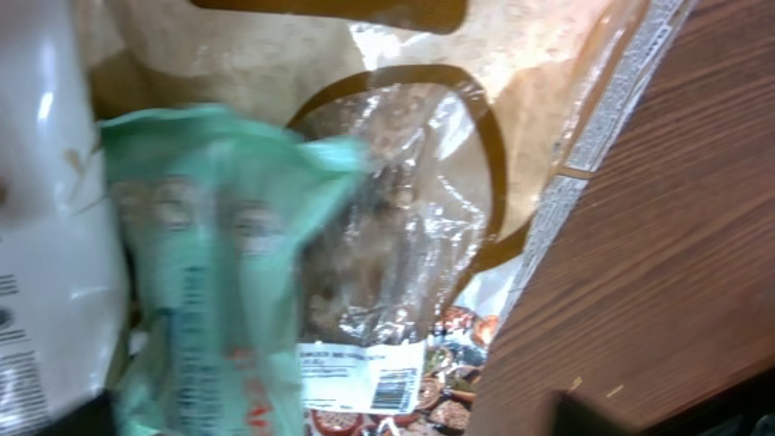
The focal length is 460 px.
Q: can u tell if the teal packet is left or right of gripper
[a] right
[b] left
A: [b]
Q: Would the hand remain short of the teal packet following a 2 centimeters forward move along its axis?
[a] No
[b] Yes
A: [b]
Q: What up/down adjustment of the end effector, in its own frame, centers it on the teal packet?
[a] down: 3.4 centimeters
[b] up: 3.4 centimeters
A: [b]
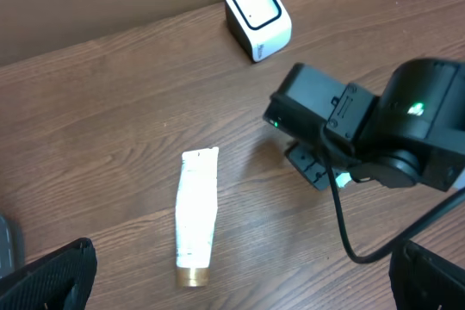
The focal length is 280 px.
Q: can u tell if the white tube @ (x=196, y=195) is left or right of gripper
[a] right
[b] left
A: [b]
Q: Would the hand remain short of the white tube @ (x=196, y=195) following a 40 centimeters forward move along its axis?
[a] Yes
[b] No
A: [b]
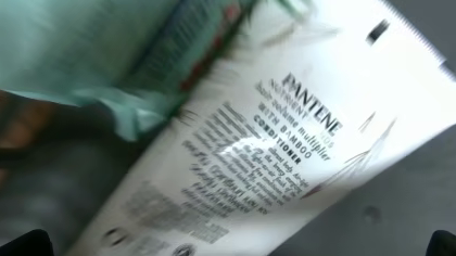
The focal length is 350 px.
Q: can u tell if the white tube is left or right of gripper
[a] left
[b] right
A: [b]
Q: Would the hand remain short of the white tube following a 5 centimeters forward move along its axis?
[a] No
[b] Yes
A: [a]
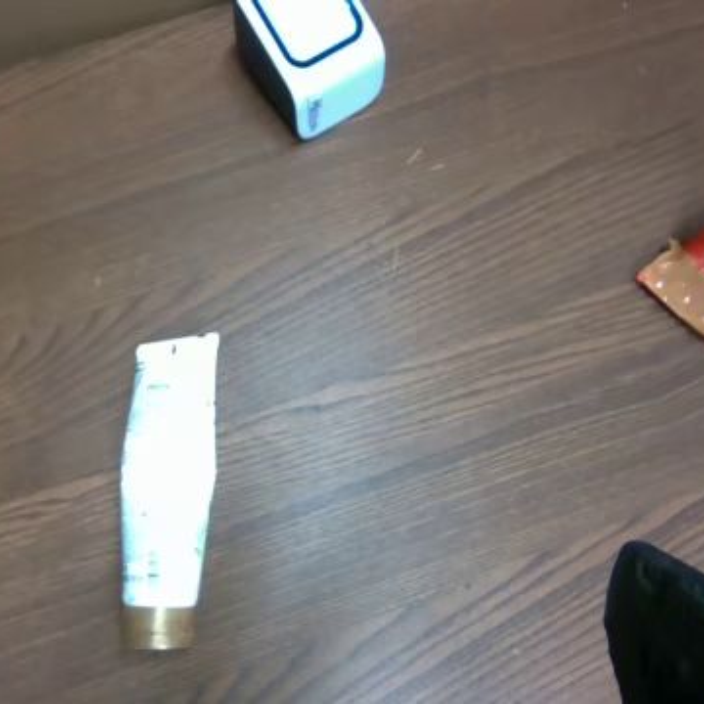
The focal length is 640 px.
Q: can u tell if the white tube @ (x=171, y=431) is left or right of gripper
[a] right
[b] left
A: [b]
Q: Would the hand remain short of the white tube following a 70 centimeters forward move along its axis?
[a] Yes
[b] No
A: [b]
